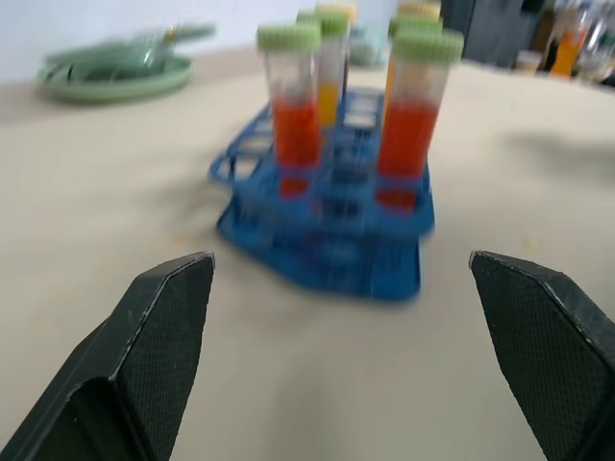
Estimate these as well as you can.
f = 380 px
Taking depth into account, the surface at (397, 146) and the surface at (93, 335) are 18.5 cm apart.
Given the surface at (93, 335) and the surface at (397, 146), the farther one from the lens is the surface at (397, 146).
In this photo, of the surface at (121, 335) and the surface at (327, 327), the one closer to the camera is the surface at (121, 335).
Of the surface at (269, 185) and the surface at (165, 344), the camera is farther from the surface at (269, 185).
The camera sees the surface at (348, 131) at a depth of 28.7 cm.
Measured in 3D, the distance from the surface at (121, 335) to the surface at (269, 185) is 16.0 cm.
